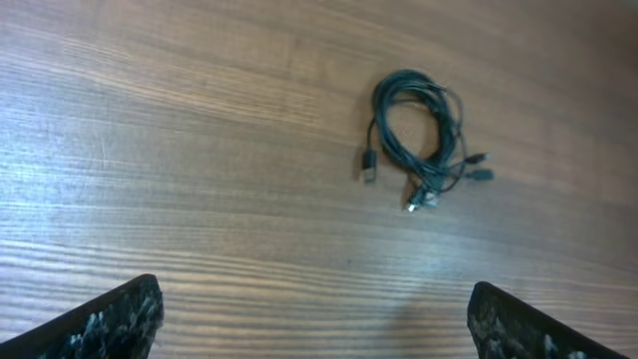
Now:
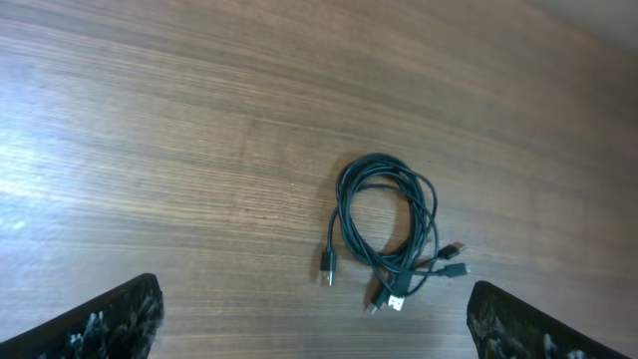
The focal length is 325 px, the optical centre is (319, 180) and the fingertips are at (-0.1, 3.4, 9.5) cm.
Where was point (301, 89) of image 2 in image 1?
[336, 16]
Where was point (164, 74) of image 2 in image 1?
out of view
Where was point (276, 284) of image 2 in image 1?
[324, 179]
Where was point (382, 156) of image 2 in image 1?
[413, 72]
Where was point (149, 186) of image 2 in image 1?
[212, 87]
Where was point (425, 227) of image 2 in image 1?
[453, 137]
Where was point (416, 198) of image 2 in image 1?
[444, 111]
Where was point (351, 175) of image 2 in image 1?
[386, 86]
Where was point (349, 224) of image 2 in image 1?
[387, 128]
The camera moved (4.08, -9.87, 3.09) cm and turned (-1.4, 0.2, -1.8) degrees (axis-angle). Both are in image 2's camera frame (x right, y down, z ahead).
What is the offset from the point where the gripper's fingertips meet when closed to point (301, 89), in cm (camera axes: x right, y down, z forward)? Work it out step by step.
In image 1: (336, 16)
Lens distortion: small
Corrected for the turn = (336, 16) rotated by (1.4, -0.2, 1.8) degrees = (340, 7)
Parallax in y = 7 - 89 = -82 px
Pixels from centre = 7 - 180 = -173 px
Depth = (focal length * move down - pixels from centre * move ahead) / parallax = (325 * (-9.87) - (-173) * 3.09) / (-82) = (-3207.75 - (-534.57)) / (-82) = -2673.18 / (-82) = 32.6 cm
Right of the camera = (x - centre x) * depth / focal length = (301 - 319) * 32.6 / 325 = -1.8 cm
Down from the camera = (y - centre y) * depth / focal length = (89 - 180) * 32.6 / 325 = -9.1 cm
From the fingertips = (right, down, depth) - fingertips = (-1.8, -9.1, 32.6) - (-0.1, 3.4, 9.5) = (-1.7, -12.5, 23.1) cm
Would the fingertips close on that exact spot? no
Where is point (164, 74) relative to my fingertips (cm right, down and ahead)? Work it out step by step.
In image 1: out of view, so can't triangulate
Estimated depth ≈ 27.3 cm
Right of the camera = (x - centre x) * depth / focal length = (164 - 319) * 27.3 / 325 = -13.0 cm
Down from the camera = (y - centre y) * depth / focal length = (74 - 180) * 27.3 / 325 = -8.9 cm
From the fingertips = (right, down, depth) - fingertips = (-13.0, -8.9, 27.3) - (-0.1, 3.4, 9.5) = (-12.9, -12.3, 17.8) cm
Would the fingertips close on that exact spot? no
